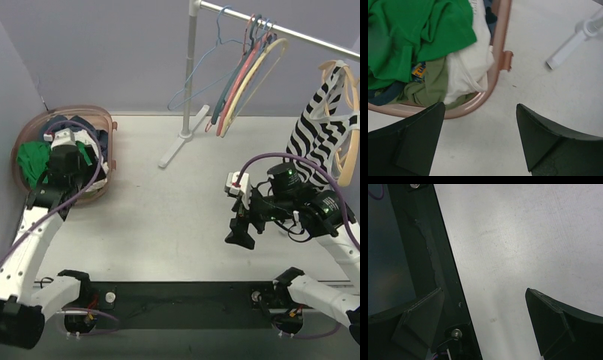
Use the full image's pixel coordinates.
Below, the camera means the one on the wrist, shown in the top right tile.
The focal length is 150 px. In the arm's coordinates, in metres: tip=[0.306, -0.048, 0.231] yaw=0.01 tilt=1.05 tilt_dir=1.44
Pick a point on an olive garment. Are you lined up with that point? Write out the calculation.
Olive garment: pixel (428, 88)
Going straight down, the gripper lands at: (467, 107)
Error right in the picture ≈ -0.063 m
Error up in the picture ≈ 0.028 m
Picture right, in the arm's axes = (cos(yaw), sin(yaw)) = (cos(0.01), sin(0.01)) = (1.000, 0.010)
Picture up, in the arm's axes = (-sin(yaw), cos(yaw)) = (-0.010, 1.000)
Move = error right * picture right + error up * picture up = -0.063 * (1.000, 0.010) + 0.028 * (-0.010, 1.000) = (-0.063, 0.027) m
New position = tip + move = (0.306, -0.048) + (-0.063, 0.027) = (0.243, -0.021) m
Length of the move = sqrt((-0.063)^2 + 0.027^2) = 0.069 m
Lined up (within 0.02 m)? 0.069 >= 0.02, so no
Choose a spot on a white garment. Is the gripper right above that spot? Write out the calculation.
White garment: pixel (467, 69)
Going straight down, the gripper lands at: (467, 107)
Error right in the picture ≈ -0.005 m
Error up in the picture ≈ 0.061 m
Picture right, in the arm's axes = (cos(yaw), sin(yaw)) = (cos(0.01), sin(0.01)) = (1.000, 0.010)
Picture up, in the arm's axes = (-sin(yaw), cos(yaw)) = (-0.010, 1.000)
Move = error right * picture right + error up * picture up = -0.005 * (1.000, 0.010) + 0.061 * (-0.010, 1.000) = (-0.006, 0.061) m
New position = tip + move = (0.306, -0.048) + (-0.006, 0.061) = (0.300, 0.013) m
Length of the move = sqrt((-0.006)^2 + 0.061^2) = 0.061 m
Lined up (within 0.02 m)? 0.061 >= 0.02, so no
